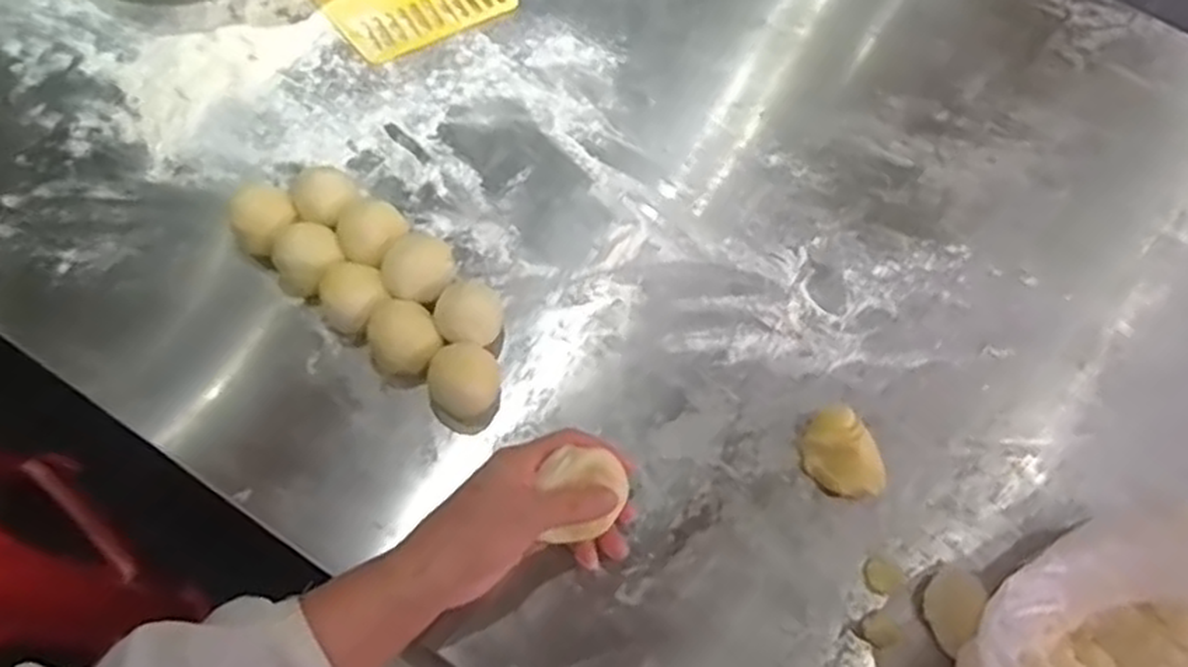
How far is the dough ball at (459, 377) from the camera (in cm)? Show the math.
Edges: (465, 342), (465, 421)
Real size ≈ 5.5 cm
Size in pixels = 421 - 342 = 79 px
Focal length ≈ 860 px
Depth = focal length * real size / size in pixels = 860 * 5.5 / 79 = 59.9 cm
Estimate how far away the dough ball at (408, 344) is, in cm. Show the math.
Edges: (404, 300), (404, 380)
Real size ≈ 5.6 cm
Size in pixels = 380 - 300 = 80 px
Depth = focal length * real size / size in pixels = 860 * 5.6 / 80 = 60.2 cm
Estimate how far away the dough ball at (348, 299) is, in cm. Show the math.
Edges: (351, 262), (352, 337)
Real size ≈ 5.4 cm
Size in pixels = sqrt((352 - 351)^2 + (337 - 262)^2) = 75 px
Depth = focal length * real size / size in pixels = 860 * 5.4 / 75 = 61.9 cm
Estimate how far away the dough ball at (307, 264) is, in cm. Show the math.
Edges: (307, 221), (307, 298)
Real size ≈ 5.6 cm
Size in pixels = 298 - 221 = 77 px
Depth = focal length * real size / size in pixels = 860 * 5.6 / 77 = 62.5 cm
